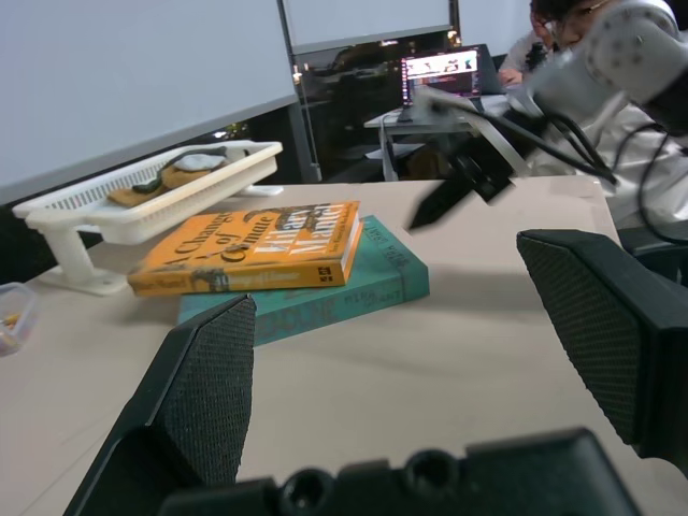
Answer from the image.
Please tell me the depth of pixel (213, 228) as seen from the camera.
50.4 cm or so.
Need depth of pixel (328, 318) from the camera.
The camera is 38.7 cm from pixel (328, 318).
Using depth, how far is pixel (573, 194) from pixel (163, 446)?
approx 68.4 cm
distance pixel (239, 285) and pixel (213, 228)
That's roughly 12.7 cm.
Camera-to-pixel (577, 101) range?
I'd estimate 32.2 cm.
